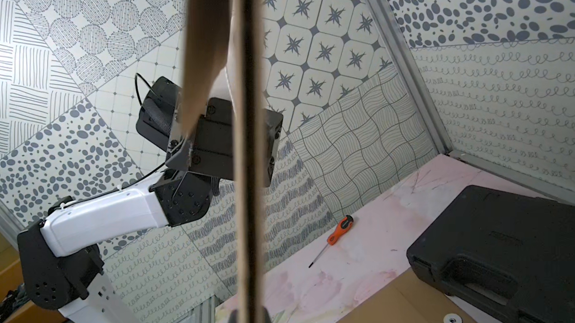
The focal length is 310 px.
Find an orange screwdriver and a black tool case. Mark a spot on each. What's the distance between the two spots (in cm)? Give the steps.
Orange screwdriver: pixel (342, 228), depth: about 76.7 cm
Black tool case: pixel (558, 268), depth: about 38.6 cm
Difference in the image plane: about 15.5 cm
Depth difference = 76.7 - 38.6 = 38.1 cm
Distance = sqrt(difference in the image plane^2 + depth difference^2) = sqrt(15.5^2 + 38.1^2) = 41.1 cm
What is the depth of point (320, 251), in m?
0.767
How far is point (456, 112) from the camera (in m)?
0.713
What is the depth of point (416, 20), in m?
0.661
